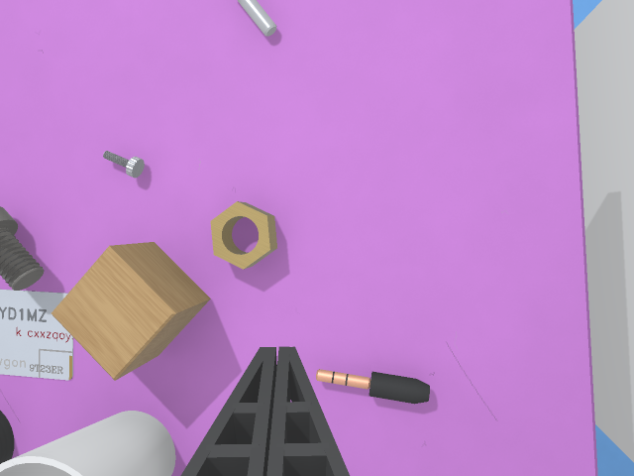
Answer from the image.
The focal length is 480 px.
Q1. Roughly how far is the nut @ (226, 239) from the spot at pixel (394, 37) in the actual scene (cm)? A rough figure will do.
A1. 14 cm

Q2. Measure the straight-line distance from the plug @ (381, 385) to the card @ (34, 336). (Unit: cm) A rough figure will do.
A2. 22 cm

Q3. i need the depth for the card @ (34, 336)
(Unit: cm) A rough figure will do.
A3. 30 cm

Q4. Find the distance between the spot at pixel (342, 110) and the camera. (Unit: cm) A rough figure will do.
A4. 27 cm

Q5. What is the depth value of the bolt @ (130, 165) (cm)? A rough figure will do.
A5. 27 cm

Q6. The spot at pixel (623, 350) or the nut @ (226, 239), farther from camera?
A6. the spot at pixel (623, 350)

